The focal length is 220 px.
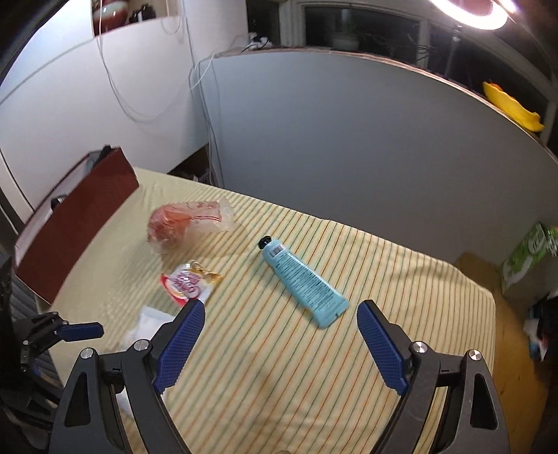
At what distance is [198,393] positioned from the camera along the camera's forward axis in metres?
0.15

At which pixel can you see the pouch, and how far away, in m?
[148, 325], 0.180 m

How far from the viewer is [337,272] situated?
21.9 cm

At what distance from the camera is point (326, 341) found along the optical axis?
6.92 inches

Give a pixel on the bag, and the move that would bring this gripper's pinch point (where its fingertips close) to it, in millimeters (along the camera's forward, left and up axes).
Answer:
[181, 225], offset (90, 107, 53)

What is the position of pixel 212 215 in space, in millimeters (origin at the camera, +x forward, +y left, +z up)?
(225, 72, 28)

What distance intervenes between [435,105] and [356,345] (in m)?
0.49

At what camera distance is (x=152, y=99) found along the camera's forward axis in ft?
1.41

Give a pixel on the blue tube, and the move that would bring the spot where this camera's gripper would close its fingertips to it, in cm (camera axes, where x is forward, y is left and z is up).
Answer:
(302, 281), offset (7.2, -2.1, -0.3)

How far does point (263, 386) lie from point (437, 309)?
194 mm

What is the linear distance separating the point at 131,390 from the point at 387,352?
94mm

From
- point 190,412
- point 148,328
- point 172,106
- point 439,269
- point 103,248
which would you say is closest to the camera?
point 190,412

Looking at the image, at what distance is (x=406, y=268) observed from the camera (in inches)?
8.32

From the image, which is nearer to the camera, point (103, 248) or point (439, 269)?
point (439, 269)

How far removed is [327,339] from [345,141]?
0.48m

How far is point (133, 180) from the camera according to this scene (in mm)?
346

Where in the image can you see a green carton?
(527, 258)

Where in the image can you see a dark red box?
(77, 231)

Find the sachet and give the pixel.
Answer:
[188, 283]

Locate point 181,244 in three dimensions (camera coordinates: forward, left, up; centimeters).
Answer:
(22.6, 11.1, -0.5)

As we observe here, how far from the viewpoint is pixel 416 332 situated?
0.551ft

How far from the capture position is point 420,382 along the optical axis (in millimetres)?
47

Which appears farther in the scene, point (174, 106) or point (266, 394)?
point (174, 106)
